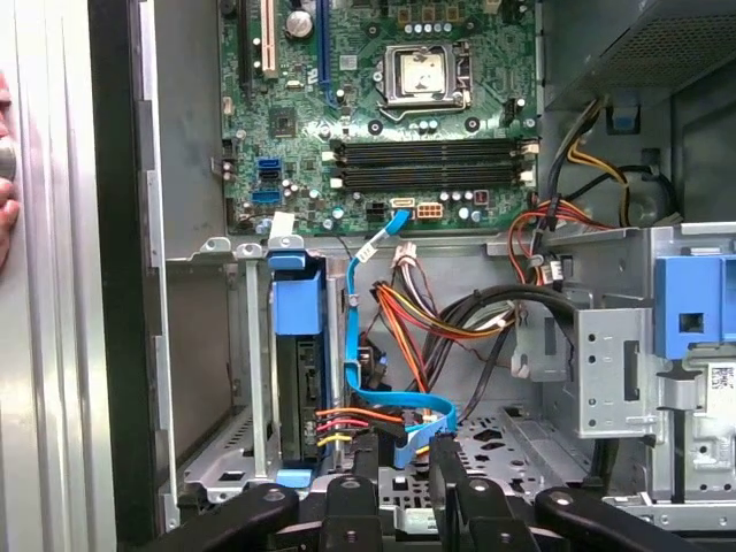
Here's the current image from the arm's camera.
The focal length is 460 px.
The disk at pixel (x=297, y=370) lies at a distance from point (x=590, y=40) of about 26.7cm.
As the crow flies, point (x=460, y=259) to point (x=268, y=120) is 19.0cm.
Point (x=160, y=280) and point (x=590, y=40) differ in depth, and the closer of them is point (x=160, y=280).
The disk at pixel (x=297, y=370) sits 22.7cm from the camera.
